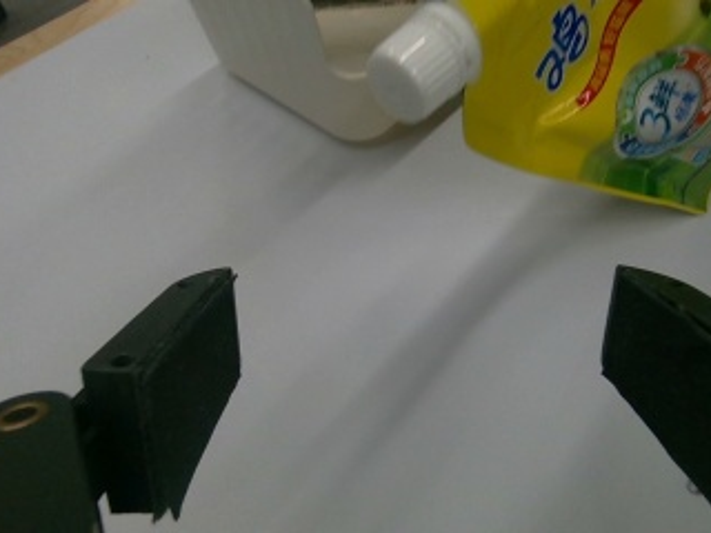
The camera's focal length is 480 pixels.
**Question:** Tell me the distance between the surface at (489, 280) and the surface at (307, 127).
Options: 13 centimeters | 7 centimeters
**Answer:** 13 centimeters

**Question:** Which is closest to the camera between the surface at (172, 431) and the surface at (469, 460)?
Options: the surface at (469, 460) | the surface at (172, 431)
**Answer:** the surface at (172, 431)

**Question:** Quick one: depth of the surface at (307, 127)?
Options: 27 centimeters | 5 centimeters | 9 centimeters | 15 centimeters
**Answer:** 27 centimeters

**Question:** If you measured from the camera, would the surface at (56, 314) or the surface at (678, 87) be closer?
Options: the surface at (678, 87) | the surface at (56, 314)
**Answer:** the surface at (678, 87)

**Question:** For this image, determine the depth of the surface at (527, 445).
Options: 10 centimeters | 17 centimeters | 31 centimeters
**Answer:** 17 centimeters

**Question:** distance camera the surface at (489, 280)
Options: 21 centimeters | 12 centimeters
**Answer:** 21 centimeters

